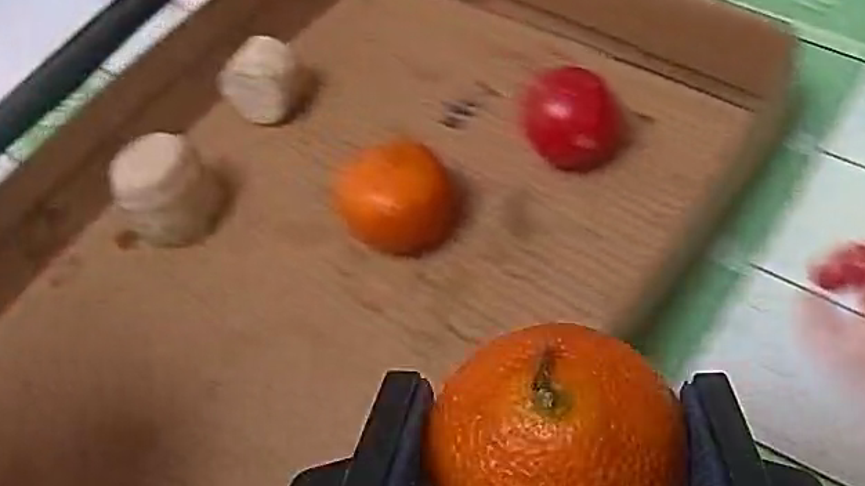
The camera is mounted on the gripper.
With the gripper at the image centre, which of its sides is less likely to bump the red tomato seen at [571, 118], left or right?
left
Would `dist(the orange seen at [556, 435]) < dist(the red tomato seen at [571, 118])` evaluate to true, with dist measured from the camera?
yes
